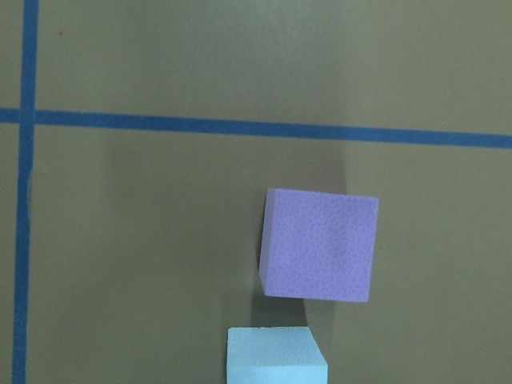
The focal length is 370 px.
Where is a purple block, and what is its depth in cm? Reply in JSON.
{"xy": [318, 235], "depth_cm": 21.1}
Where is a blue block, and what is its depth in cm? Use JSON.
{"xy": [280, 355], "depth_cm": 22.4}
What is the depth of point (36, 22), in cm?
25.4
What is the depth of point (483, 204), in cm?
28.0
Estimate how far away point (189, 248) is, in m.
0.266
